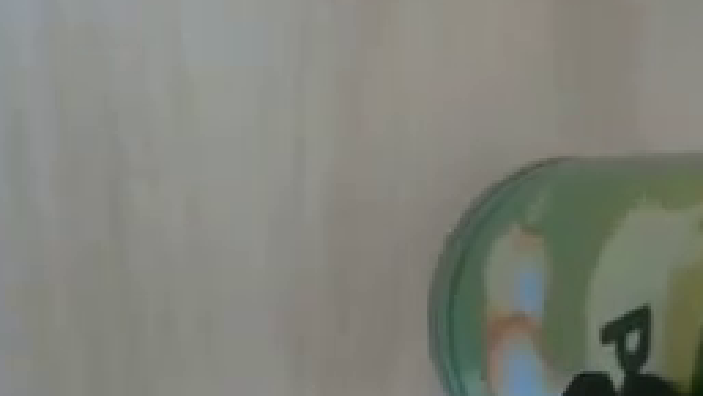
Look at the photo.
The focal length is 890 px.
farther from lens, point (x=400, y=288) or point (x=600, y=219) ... point (x=400, y=288)
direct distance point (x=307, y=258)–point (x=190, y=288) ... 0.022 meters
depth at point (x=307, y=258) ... 0.174 meters
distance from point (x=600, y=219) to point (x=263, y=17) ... 0.076 meters
